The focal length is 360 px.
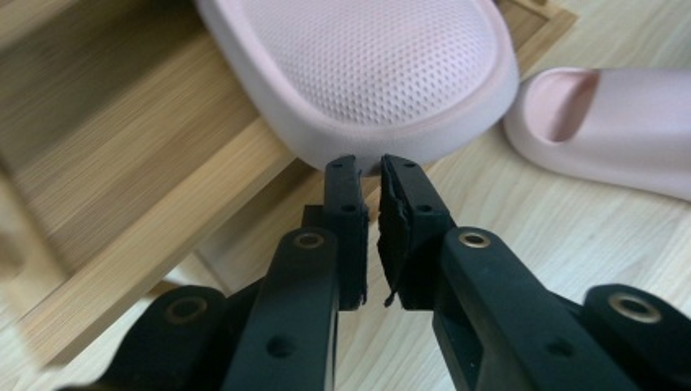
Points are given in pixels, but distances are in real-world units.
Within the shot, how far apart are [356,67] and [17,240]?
14.6 centimetres

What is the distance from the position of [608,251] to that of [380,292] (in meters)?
0.192

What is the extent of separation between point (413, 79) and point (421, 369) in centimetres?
22.8

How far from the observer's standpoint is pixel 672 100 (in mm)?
252

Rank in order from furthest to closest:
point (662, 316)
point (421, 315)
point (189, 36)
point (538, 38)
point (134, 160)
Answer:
point (538, 38) → point (421, 315) → point (189, 36) → point (134, 160) → point (662, 316)

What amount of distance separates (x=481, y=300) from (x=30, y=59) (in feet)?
0.748

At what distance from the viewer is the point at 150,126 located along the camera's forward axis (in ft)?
0.509

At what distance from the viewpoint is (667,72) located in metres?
0.271

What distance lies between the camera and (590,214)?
0.304m

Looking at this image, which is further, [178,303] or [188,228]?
[188,228]

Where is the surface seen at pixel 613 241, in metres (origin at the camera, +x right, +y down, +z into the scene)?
(0.224, 0.039, 0.294)

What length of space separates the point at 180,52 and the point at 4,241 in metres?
0.106

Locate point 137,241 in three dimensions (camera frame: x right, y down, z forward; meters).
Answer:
(-0.079, 0.018, 0.134)

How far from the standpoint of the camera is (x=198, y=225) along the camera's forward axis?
5.39 inches

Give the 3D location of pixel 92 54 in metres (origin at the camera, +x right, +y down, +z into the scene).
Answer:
(-0.125, -0.070, 0.173)

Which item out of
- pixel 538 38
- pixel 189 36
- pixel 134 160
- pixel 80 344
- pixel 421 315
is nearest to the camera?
pixel 80 344

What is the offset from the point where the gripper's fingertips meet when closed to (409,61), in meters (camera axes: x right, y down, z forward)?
(0.014, -0.052, 0.021)

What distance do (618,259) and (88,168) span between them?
0.366 metres

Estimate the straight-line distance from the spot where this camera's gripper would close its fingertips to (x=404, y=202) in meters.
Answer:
0.020

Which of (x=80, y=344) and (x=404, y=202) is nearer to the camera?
(x=404, y=202)

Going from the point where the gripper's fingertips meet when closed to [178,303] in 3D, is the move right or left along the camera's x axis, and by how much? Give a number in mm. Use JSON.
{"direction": "left", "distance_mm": 40}

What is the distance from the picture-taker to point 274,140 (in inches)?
5.86

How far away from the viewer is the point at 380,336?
0.284 meters

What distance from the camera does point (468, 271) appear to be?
6.8 cm

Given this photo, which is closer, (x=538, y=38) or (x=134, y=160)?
(x=134, y=160)

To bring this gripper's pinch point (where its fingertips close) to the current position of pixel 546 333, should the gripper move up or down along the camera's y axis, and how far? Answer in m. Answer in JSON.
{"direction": "down", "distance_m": 0.019}

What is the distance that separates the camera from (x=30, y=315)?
0.409 feet
